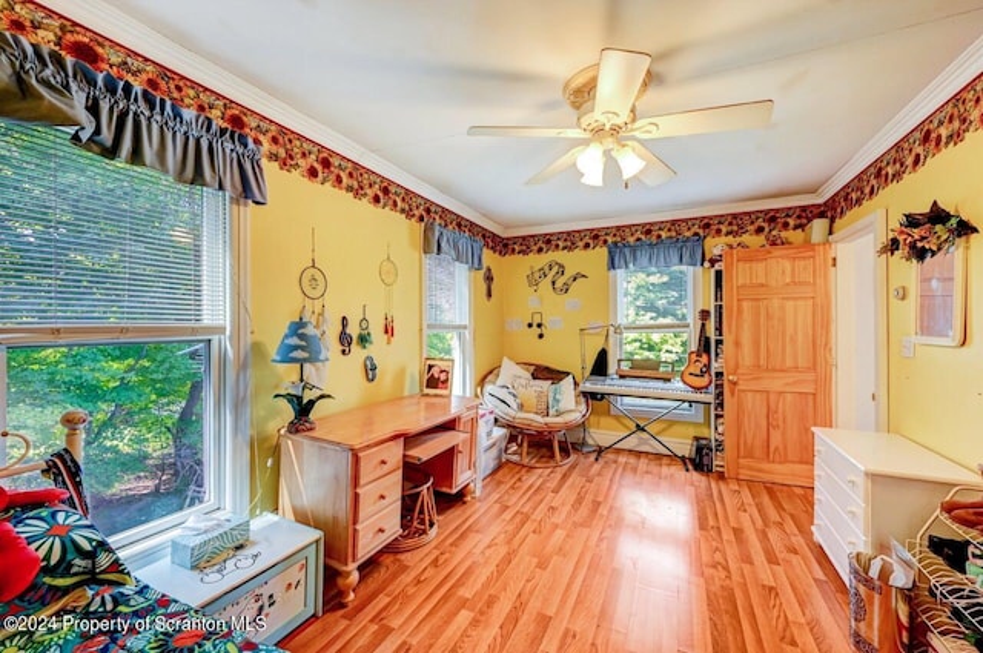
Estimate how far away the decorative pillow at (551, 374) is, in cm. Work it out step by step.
Endpoints: (533, 367), (570, 375)
Actual size ≈ 40.3 cm
Size in pixels = √((570 − 533)² + (375 − 367)²) = 38 px
Focal length ≈ 400 px
Distance = focal length × actual size ÷ size in pixels = 400 × 40.3 ÷ 38 = 424.2 cm
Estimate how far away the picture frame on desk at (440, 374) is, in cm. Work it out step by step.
Endpoints: (438, 358), (438, 395)
Actual size ≈ 29.9 cm
Size in pixels = 395 − 358 = 37 px
Distance = focal length × actual size ÷ size in pixels = 400 × 29.9 ÷ 37 = 323.2 cm
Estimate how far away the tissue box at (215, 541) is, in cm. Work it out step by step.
Endpoints: (170, 557), (249, 519)
Actual size ≈ 34.0 cm
Size in pixels = √((249 − 170)² + (557 − 519)²) = 88 px
Distance = focal length × actual size ÷ size in pixels = 400 × 34.0 ÷ 88 = 154.5 cm
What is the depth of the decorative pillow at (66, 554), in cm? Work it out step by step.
Endpoints: (5, 520), (133, 583)
Actual size ≈ 39.0 cm
Size in pixels = √((133 − 5)² + (583 − 520)²) = 143 px
Distance = focal length × actual size ÷ size in pixels = 400 × 39.0 ÷ 143 = 109.1 cm
